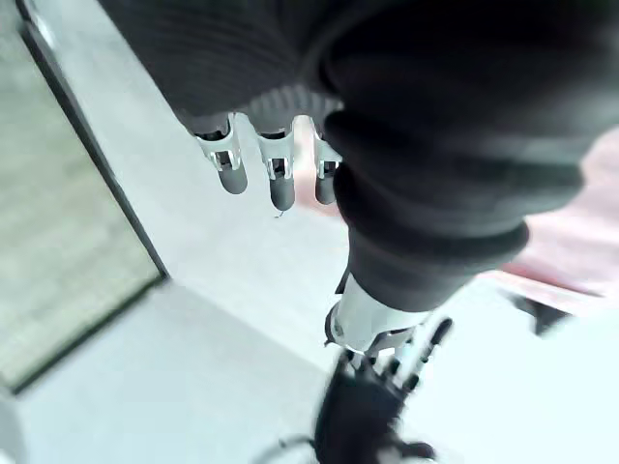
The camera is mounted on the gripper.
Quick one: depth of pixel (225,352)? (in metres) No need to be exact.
0.95
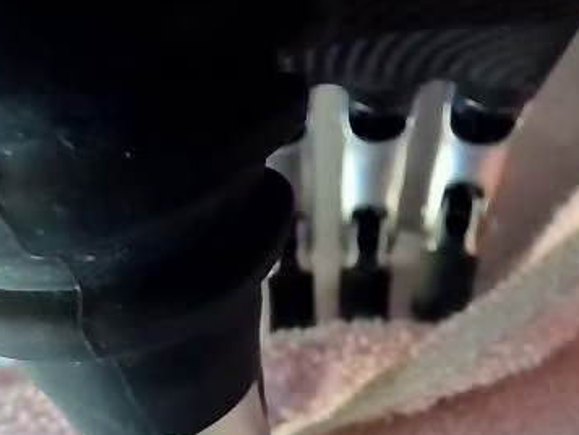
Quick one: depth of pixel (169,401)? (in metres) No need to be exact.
0.06
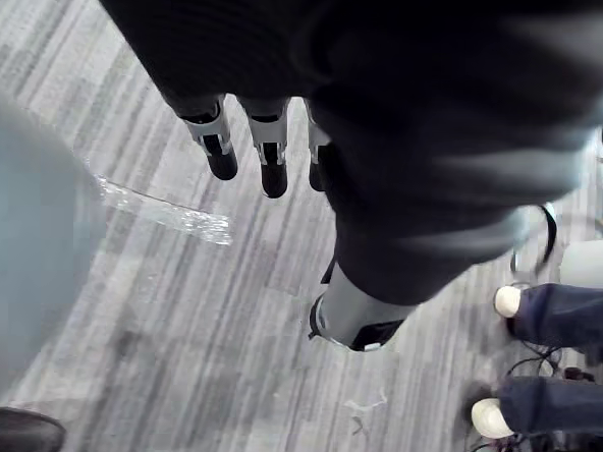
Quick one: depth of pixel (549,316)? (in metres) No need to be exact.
0.92
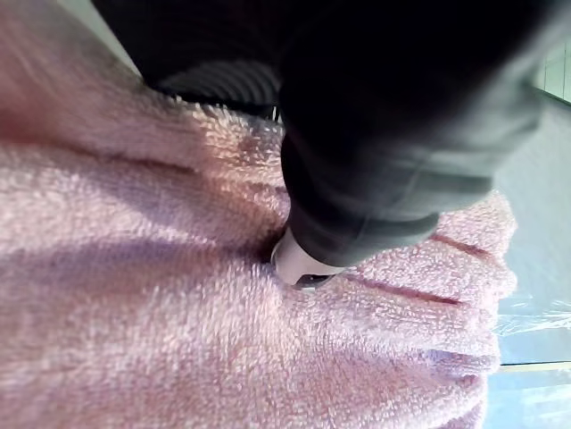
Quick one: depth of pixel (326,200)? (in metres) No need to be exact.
0.07
